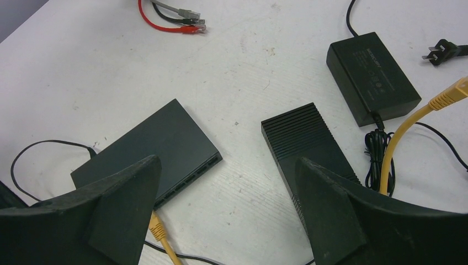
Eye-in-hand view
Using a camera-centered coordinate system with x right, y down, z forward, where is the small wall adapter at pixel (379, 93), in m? (0.159, -0.042, 0.256)
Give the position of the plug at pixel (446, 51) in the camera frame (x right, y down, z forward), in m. (0.255, -0.097, 0.282)
